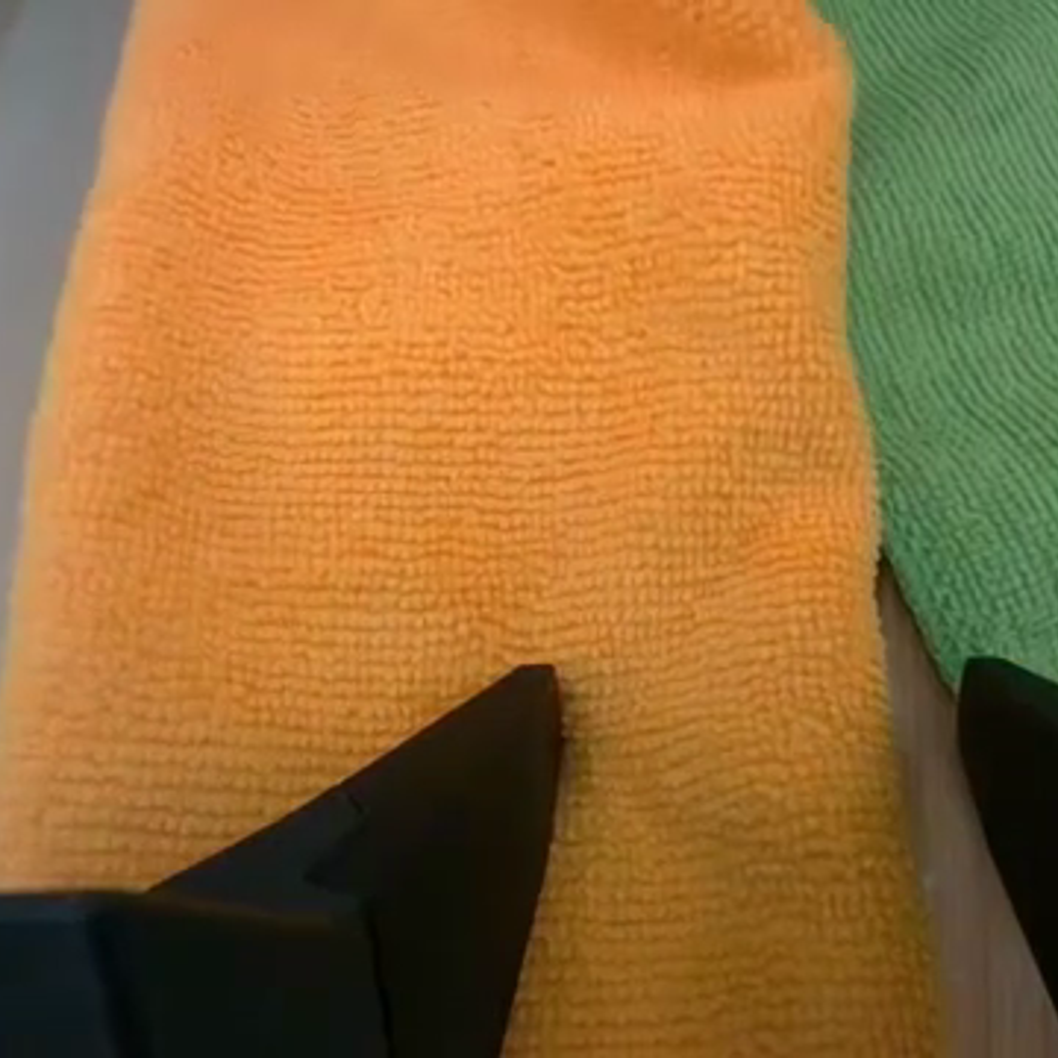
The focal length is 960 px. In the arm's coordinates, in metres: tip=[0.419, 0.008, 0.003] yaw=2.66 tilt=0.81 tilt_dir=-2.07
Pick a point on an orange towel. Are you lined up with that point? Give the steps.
Orange towel: pixel (454, 430)
Where the gripper would land if lowered straight down: (755, 705)
Offset right in the picture ~ -0.037 m
Offset up in the picture ~ 0.035 m
Picture right, in the arm's axes = (cos(yaw), sin(yaw)) = (cos(2.66), sin(2.66)) = (-0.886, 0.463)
Picture up, in the arm's axes = (-sin(yaw), cos(yaw)) = (-0.463, -0.886)
Move = offset right * picture right + offset up * picture up = -0.037 * (-0.886, 0.463) + 0.035 * (-0.463, -0.886) = (0.017, -0.048) m
Goal = tip + move = (0.419, 0.008) + (0.017, -0.048) = (0.436, -0.040) m
Distance to move = sqrt(0.017**2 + (-0.048)**2) = 0.051 m
Lined up (within 0.02 m)? 0.051 >= 0.02, so no
